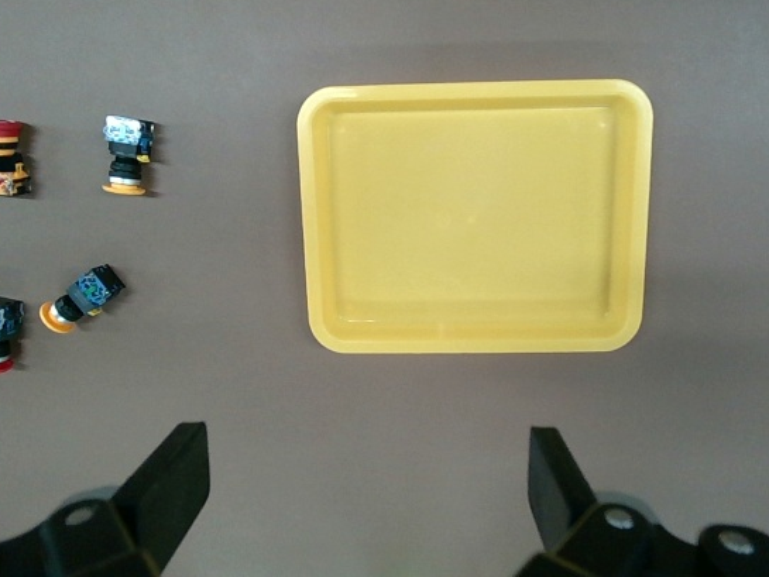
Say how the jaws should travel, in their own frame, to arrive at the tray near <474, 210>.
right 7.9 cm / up 4.4 cm / forward 39.6 cm
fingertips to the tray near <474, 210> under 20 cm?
no
